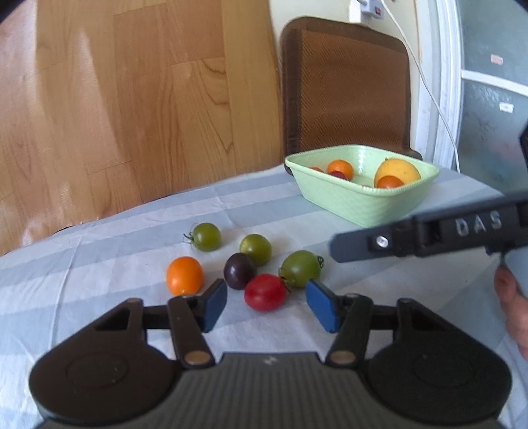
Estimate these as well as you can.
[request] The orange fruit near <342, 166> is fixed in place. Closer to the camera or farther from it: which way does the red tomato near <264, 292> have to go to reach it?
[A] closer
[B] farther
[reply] B
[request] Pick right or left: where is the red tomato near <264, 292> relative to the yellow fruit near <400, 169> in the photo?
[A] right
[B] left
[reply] B
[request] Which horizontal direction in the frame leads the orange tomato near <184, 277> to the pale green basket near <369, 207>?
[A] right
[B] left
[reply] A
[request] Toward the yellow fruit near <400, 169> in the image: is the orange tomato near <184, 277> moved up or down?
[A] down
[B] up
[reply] B
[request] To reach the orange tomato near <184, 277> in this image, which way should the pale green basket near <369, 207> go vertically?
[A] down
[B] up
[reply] A
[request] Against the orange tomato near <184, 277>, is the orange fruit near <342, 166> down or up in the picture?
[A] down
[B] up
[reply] B
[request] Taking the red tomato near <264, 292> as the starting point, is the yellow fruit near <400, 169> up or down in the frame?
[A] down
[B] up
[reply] B
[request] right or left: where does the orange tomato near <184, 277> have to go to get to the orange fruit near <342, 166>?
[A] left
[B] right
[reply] B
